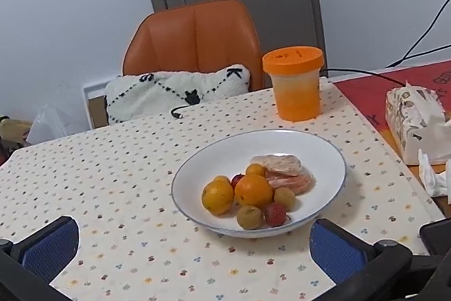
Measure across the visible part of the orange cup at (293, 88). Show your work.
Real span ~ 12.7 cm
Opposite edges: (293, 46), (293, 121)
Span in the image = 121 - 46 = 75 px
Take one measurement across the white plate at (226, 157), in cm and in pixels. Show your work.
Real span ~ 20.0 cm
Opposite edges: (172, 192), (345, 175)
Span in the image = sqrt((345 - 172)**2 + (192 - 175)**2) = 174 px
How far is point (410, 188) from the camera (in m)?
0.36
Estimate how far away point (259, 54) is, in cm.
101.0
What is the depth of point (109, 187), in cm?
53.5
